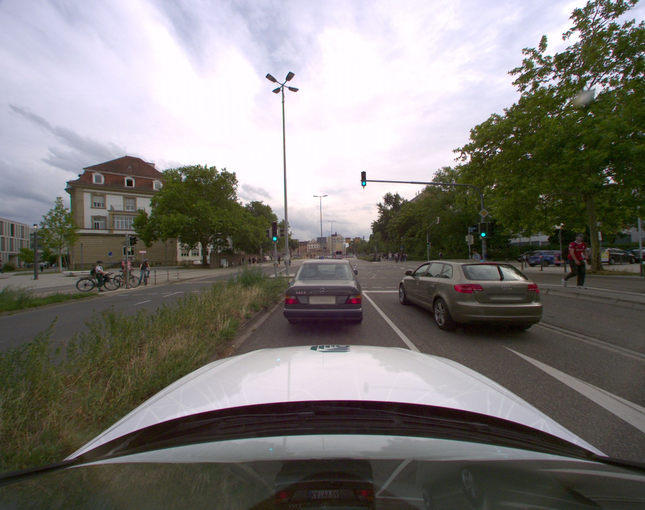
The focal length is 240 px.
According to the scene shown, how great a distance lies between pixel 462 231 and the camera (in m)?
40.7

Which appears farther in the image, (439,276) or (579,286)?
(579,286)

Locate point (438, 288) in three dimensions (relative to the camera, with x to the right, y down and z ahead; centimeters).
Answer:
(239, 74, 520)

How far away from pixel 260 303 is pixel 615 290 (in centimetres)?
1076

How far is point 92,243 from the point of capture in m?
41.0

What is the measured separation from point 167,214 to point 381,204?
175ft

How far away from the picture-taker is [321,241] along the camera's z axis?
44.3m

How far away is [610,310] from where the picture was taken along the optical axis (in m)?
5.98

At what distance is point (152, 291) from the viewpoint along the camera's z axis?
12480 millimetres

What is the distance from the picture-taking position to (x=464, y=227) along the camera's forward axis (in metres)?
40.3

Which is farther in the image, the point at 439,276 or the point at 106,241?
the point at 106,241

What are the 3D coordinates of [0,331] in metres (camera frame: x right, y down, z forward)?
(-7.81, 1.84, 5.77)

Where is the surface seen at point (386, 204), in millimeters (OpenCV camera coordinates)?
(16544, -13304, 66781)

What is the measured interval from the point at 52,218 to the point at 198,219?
52.6ft

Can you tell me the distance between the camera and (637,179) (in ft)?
31.8

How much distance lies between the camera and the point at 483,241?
36184 millimetres

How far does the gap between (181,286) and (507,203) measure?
23.1 meters

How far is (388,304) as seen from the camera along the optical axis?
24.4ft

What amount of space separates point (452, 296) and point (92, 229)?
184ft

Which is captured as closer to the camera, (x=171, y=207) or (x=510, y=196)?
(x=510, y=196)

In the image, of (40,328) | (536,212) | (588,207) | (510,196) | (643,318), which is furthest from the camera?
(536,212)

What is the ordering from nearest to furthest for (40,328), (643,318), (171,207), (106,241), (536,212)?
1. (643,318)
2. (40,328)
3. (536,212)
4. (171,207)
5. (106,241)

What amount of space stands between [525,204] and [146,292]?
23.6 metres
